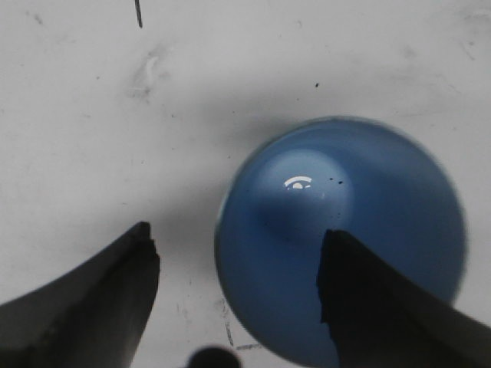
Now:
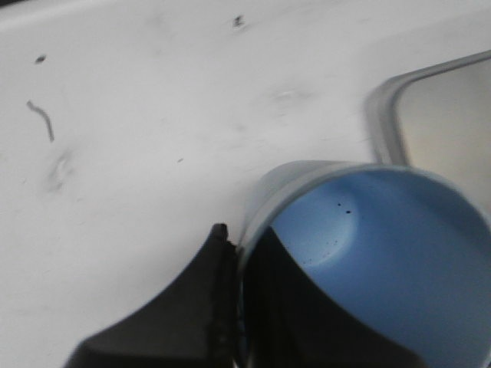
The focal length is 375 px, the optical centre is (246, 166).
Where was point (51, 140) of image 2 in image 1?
[140, 27]
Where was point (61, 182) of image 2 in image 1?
[149, 88]
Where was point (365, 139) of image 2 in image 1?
out of view
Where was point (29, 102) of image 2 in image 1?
out of view
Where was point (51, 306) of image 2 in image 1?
hidden
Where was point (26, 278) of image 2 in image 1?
[91, 209]
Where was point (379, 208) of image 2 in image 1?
out of view
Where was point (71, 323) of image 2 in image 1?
hidden
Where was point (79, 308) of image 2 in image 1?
hidden
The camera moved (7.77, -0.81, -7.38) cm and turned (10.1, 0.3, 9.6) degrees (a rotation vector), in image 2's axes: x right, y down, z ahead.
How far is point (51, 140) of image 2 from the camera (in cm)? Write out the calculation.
Match in image 1: (140, 27)
Lens distortion: small
With the camera's turn undone = (140, 27) rotated by (-10.1, -0.3, -9.6) degrees = (127, 116)
Parallax in x = 127 − 51 = 76 px
Pixels from centre = 127 − 246 = -119 px
Depth = (focal length × move right − pixels from centre × move ahead) ÷ parallax = (375 × 7.77 − (-119) × (-7.38)) ÷ 76 = (2913.75 − 878.22) ÷ 76 = 2035.53 ÷ 76 = 26.8 cm
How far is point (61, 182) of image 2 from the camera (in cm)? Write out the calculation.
Match in image 1: (149, 88)
Lens distortion: small
With the camera's turn undone = (149, 88) rotated by (-10.1, -0.3, -9.6) degrees = (143, 172)
Parallax in x = 143 − 61 = 82 px
Pixels from centre = 143 − 246 = -103 px
Depth = (focal length × move right − pixels from centre × move ahead) ÷ parallax = (375 × 7.77 − (-103) × (-7.38)) ÷ 82 = (2913.75 − 760.14) ÷ 82 = 2153.61 ÷ 82 = 26.3 cm
